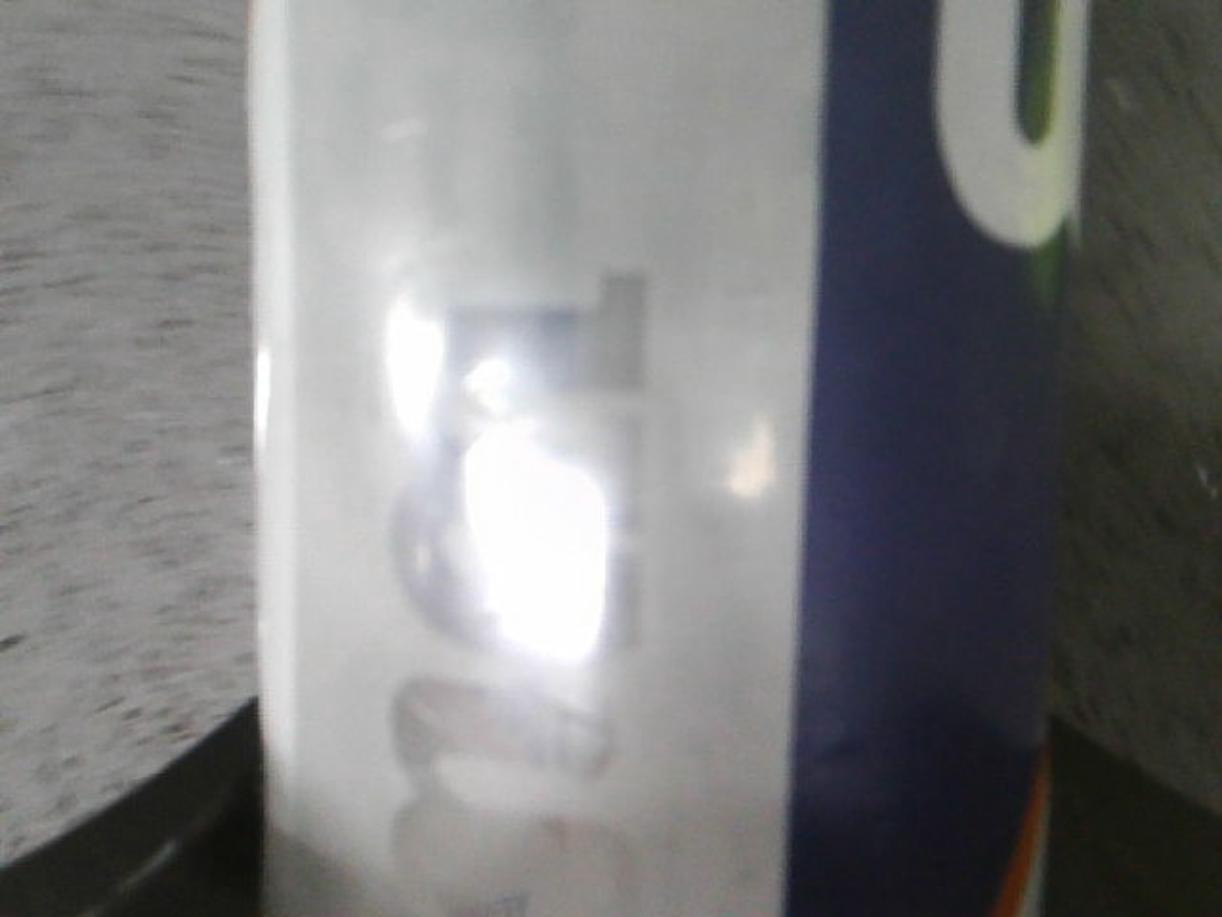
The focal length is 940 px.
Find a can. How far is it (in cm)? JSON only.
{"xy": [655, 314], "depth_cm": 6.4}
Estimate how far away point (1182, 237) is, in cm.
16.3
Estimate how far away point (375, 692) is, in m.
0.071
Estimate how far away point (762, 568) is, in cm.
6.8
